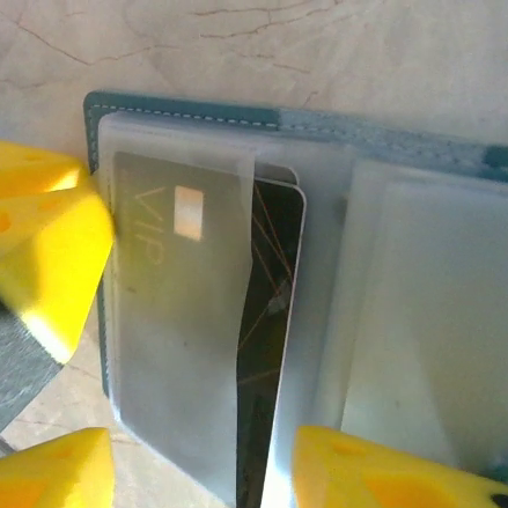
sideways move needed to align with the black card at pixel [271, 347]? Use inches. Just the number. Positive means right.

0.6

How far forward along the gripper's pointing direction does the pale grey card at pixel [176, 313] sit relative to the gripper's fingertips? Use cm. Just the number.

3.4

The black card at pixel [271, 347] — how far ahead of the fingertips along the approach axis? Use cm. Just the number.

1.8

